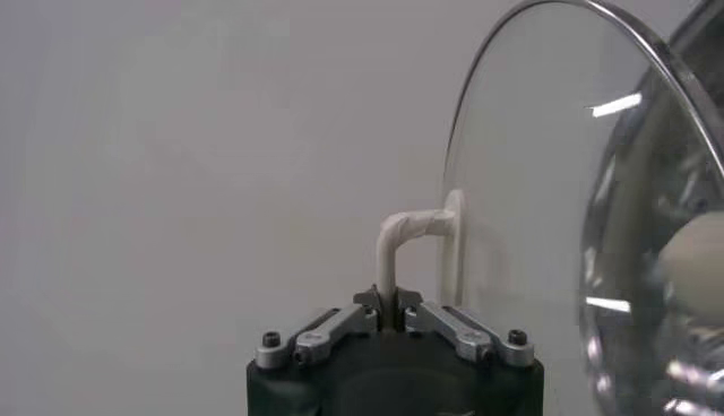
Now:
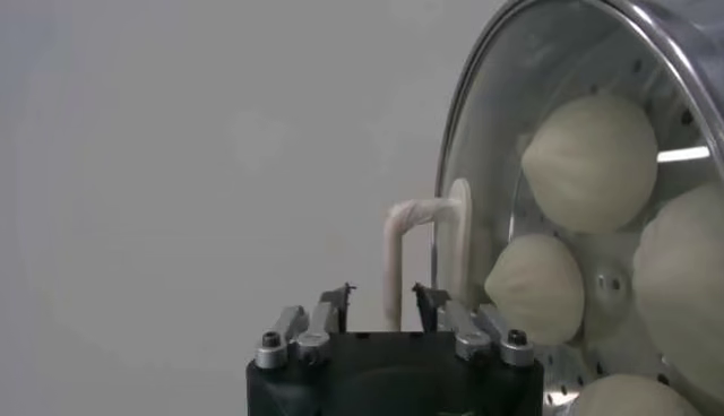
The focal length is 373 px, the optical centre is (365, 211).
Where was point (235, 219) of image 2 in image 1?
[351, 199]
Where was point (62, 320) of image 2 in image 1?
[188, 264]
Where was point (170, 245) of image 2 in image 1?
[289, 213]
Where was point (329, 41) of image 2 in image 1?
[460, 49]
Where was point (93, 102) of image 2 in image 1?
[246, 80]
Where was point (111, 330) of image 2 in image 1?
[225, 281]
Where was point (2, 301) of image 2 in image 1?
[146, 238]
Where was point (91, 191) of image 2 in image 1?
[231, 155]
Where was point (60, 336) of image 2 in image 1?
[183, 277]
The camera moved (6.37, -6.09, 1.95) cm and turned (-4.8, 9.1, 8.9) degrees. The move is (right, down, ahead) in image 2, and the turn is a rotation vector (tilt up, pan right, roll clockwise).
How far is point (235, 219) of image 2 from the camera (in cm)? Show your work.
Same point in image 1: (351, 199)
Lens distortion: small
Without the rotation = (351, 199) rotated by (4.8, -9.1, -8.9) degrees = (287, 174)
Parallax in x = 287 - 235 = 52 px
Pixels from centre = 287 - 365 = -78 px
Depth = (focal length * move right - pixels from centre * move ahead) / parallax = (373 * 6.37 - (-78) * 1.95) / 52 = (2376.01 - (-152.1)) / 52 = 2528.11 / 52 = 48.6 cm
